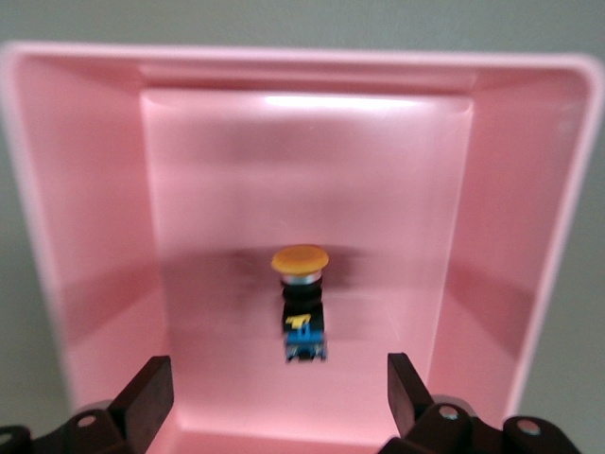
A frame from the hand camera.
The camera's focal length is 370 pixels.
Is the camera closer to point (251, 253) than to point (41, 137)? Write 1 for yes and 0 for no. 0
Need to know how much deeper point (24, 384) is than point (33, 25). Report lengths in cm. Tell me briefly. Roughly 10.1 cm.
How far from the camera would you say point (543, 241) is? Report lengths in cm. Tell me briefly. I'd estimate 17.9 cm.
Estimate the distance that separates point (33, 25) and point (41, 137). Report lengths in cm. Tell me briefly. The distance is about 12.0 cm.
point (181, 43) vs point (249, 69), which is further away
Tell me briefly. Point (181, 43) is the farther one.
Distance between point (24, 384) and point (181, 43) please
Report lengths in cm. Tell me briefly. 33.4 cm
